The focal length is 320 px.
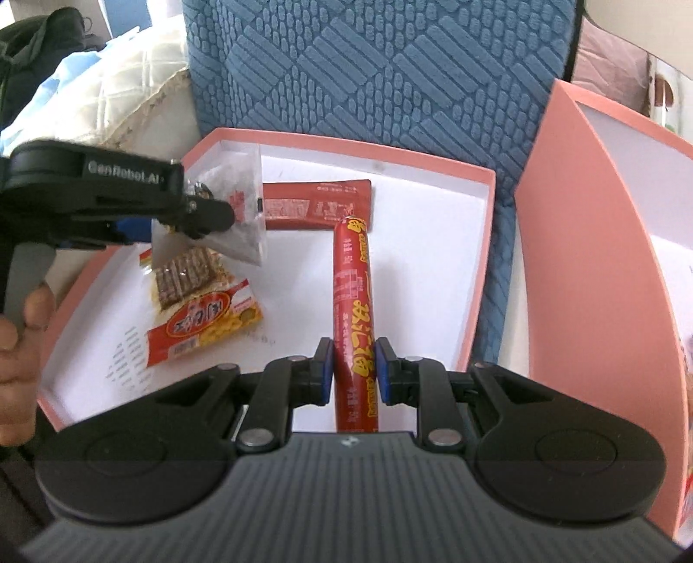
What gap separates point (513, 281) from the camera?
21.8 centimetres

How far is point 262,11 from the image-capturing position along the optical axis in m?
0.192

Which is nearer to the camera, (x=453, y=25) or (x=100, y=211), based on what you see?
(x=100, y=211)

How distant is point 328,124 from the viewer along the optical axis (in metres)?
0.276

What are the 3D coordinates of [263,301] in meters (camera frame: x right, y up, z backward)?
(-0.062, -0.018, -0.212)

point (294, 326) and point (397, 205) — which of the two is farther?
point (397, 205)

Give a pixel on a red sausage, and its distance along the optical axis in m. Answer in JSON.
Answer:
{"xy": [353, 303], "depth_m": 0.133}

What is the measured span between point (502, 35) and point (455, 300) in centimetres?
19.8

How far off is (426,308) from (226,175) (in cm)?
15.1

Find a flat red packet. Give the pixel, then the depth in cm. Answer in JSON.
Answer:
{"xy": [318, 206], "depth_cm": 25.5}

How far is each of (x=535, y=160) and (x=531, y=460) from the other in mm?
232

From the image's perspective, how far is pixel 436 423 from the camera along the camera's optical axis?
0.062 meters

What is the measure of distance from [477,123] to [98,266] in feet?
1.163

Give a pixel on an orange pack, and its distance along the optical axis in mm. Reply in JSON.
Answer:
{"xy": [204, 323], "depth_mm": 195}

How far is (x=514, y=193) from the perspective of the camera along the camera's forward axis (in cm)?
24.8

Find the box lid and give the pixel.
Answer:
[576, 260]

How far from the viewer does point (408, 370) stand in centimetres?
9.9

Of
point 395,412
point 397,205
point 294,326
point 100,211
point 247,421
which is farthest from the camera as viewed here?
point 397,205

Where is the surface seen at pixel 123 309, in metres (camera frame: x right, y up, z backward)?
(-0.195, -0.029, -0.216)

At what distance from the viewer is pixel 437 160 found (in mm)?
253

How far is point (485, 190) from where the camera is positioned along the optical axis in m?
0.252
